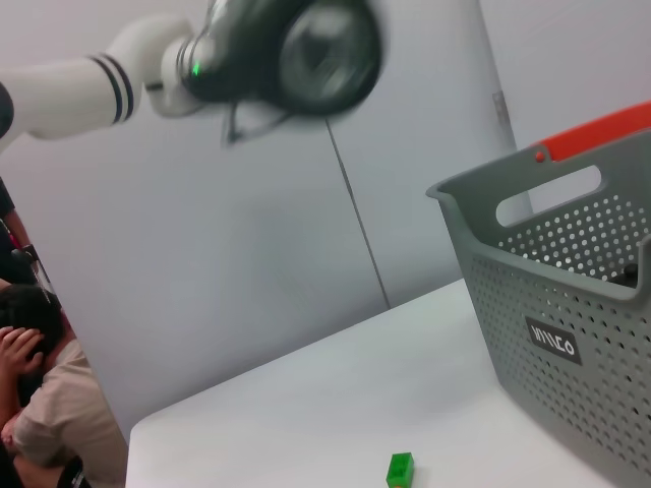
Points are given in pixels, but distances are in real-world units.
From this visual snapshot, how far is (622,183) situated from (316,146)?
392 millimetres

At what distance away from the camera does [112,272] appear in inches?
31.26

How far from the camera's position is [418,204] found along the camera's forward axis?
0.889 meters

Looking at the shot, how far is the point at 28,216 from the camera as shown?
760 mm

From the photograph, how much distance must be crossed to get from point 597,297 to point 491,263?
0.388 feet

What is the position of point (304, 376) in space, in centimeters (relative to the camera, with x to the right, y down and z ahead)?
(-3.3, 15.7, 74.6)

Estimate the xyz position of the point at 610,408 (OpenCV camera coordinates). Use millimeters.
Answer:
(165, 95, 367)

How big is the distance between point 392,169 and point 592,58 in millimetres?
289

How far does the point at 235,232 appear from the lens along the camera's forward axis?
82.7 cm

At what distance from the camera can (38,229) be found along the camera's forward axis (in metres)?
0.765

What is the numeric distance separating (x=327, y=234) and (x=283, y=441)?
32.8cm

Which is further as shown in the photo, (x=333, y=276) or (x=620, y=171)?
(x=333, y=276)

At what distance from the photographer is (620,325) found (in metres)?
0.327

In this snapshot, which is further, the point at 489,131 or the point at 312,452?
the point at 489,131

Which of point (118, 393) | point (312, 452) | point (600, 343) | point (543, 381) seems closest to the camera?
point (600, 343)

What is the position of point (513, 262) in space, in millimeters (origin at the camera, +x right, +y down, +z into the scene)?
(119, 10, 406)

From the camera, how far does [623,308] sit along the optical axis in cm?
31.8

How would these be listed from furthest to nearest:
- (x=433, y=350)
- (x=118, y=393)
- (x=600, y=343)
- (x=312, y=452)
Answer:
(x=118, y=393)
(x=433, y=350)
(x=312, y=452)
(x=600, y=343)

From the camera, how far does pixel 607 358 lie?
1.148ft

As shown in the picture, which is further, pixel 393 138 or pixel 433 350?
pixel 393 138

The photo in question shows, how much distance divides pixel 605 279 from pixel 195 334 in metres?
0.512

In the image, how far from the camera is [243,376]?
81.3 centimetres

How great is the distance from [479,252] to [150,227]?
19.20 inches
